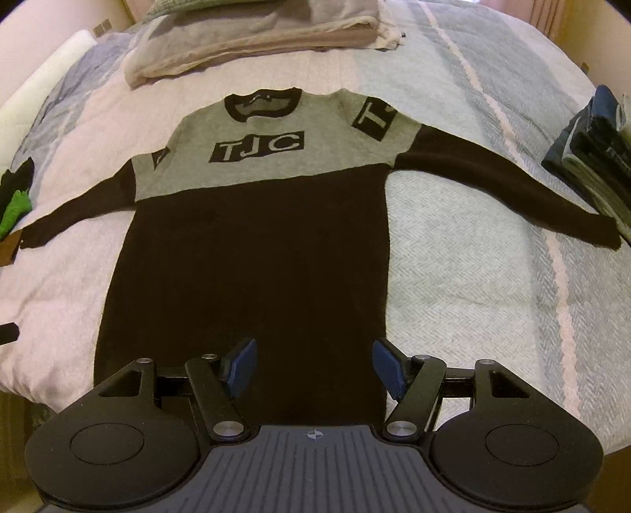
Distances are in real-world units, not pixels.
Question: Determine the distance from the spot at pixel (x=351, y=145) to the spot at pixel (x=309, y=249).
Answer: 18.7 cm

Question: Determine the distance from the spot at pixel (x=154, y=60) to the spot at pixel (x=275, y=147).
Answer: 55.9 cm

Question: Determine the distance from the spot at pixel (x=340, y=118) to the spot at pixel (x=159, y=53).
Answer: 59.1 cm

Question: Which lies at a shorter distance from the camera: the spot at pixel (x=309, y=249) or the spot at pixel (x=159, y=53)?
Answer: The spot at pixel (x=309, y=249)

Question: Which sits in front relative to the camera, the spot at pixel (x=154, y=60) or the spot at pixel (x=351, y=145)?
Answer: The spot at pixel (x=351, y=145)

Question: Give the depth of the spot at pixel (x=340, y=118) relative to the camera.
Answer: 45.4 cm

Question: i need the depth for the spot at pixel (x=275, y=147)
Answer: 44.7 cm

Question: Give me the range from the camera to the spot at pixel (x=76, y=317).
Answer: 39.1 cm

